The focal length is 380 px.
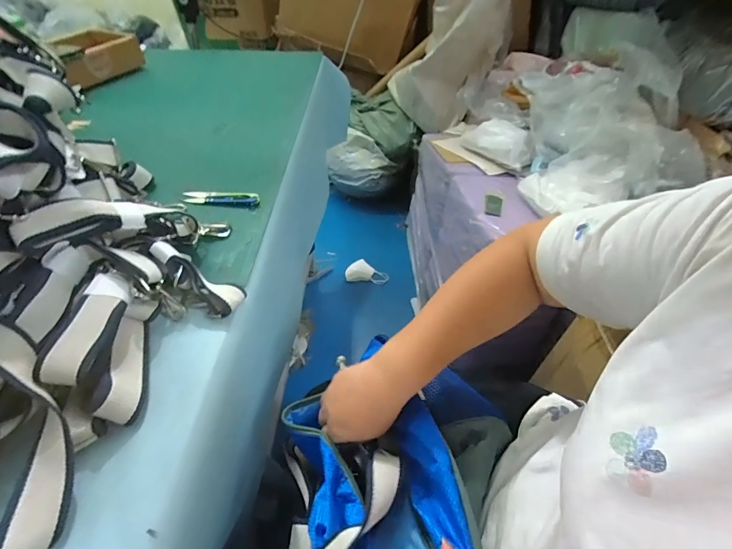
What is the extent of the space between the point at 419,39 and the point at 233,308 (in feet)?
4.637

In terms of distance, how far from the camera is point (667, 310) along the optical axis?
239 millimetres

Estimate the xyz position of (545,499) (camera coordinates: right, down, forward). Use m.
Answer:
(0.160, 0.200, 0.339)

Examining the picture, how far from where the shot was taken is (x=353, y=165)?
161.7cm

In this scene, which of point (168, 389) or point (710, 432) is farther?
point (168, 389)

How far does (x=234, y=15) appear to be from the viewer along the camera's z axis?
57.56 inches

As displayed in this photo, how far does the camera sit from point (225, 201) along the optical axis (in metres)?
0.566

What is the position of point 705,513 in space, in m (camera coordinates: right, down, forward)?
(0.169, 0.118, 0.189)

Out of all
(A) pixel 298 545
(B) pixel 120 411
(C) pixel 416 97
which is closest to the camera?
(B) pixel 120 411

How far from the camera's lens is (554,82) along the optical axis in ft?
3.565

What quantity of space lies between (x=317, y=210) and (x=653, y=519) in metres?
1.263

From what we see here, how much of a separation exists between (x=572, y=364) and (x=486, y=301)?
52.7 cm

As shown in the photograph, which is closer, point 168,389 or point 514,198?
point 168,389

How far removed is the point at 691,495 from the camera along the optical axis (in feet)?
0.644

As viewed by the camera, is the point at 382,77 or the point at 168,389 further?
the point at 382,77

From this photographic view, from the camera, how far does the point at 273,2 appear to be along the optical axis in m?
1.379

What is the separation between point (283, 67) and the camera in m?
1.032

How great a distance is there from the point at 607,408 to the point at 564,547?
9.4cm

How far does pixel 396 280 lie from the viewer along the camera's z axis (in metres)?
1.485

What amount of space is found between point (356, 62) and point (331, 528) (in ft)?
5.289

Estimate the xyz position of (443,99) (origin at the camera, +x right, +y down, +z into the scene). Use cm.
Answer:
(28.5, -64.4, 140.0)

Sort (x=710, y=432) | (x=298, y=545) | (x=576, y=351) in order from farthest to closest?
(x=576, y=351)
(x=298, y=545)
(x=710, y=432)

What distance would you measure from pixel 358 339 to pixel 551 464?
100.8 cm
